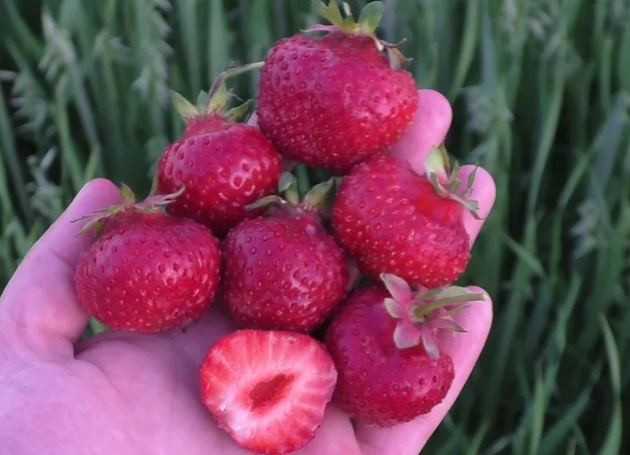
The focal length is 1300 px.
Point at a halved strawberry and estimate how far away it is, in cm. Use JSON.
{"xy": [268, 388], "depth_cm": 35.5}
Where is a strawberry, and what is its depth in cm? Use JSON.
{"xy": [217, 162], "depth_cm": 37.0}
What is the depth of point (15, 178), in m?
0.46
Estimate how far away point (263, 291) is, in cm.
36.2
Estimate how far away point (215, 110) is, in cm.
38.4
